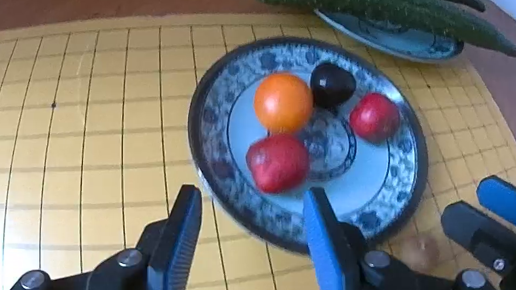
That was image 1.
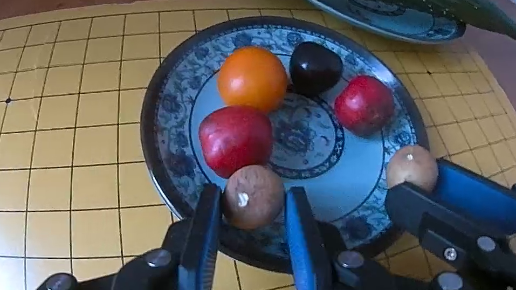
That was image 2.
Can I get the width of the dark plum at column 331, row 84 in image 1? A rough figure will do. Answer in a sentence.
The real width of the dark plum at column 331, row 84 in image 1 is roughly 0.03 meters.

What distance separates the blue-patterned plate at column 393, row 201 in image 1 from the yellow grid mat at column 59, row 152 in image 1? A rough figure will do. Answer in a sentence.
The estimated distance from the yellow grid mat at column 59, row 152 in image 1 to the blue-patterned plate at column 393, row 201 in image 1 is 0.20 meters.

